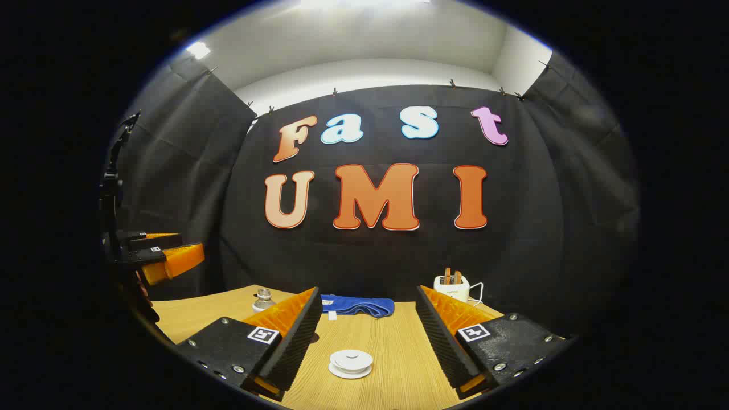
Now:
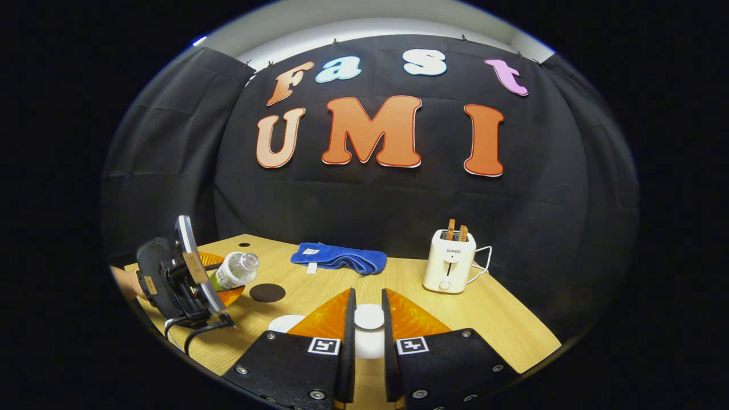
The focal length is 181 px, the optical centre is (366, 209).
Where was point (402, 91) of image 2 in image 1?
[401, 157]
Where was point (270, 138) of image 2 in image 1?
[279, 198]
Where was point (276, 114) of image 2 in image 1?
[284, 173]
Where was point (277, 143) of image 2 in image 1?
[287, 205]
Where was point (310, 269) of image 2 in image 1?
[330, 316]
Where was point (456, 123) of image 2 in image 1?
[447, 185]
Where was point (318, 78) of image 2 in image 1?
[323, 138]
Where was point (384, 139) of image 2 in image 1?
[388, 207]
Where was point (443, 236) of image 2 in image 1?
[441, 281]
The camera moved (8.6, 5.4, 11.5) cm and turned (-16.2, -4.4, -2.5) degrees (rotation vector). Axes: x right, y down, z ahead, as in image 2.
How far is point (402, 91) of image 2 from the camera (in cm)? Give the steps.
Match in image 1: (401, 157)
Lens distortion: too large to triangulate
Depth ≈ 53.4 cm
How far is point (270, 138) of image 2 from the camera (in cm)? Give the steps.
Match in image 1: (279, 198)
Lens distortion: too large to triangulate
Depth ≈ 71.3 cm
